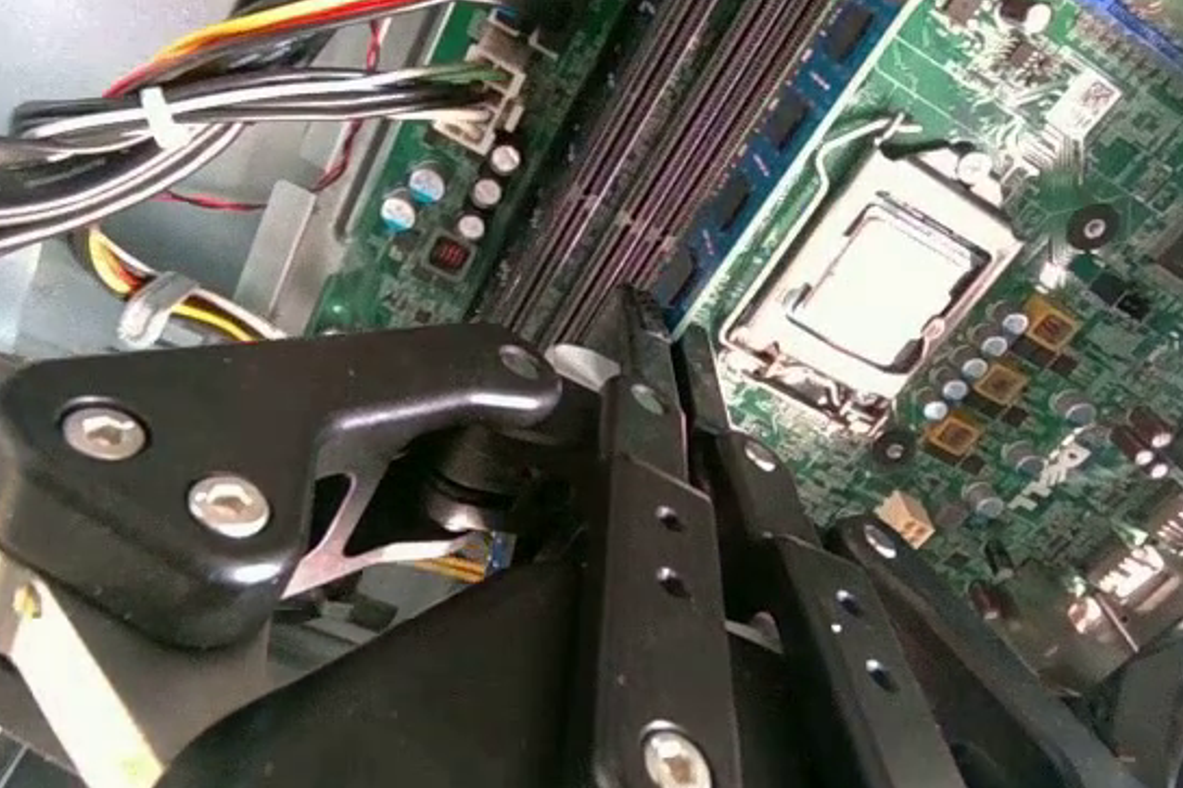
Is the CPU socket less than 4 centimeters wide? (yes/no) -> No
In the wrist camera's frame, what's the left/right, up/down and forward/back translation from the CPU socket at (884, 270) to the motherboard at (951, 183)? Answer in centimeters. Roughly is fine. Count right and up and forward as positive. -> (1, 2, -1)
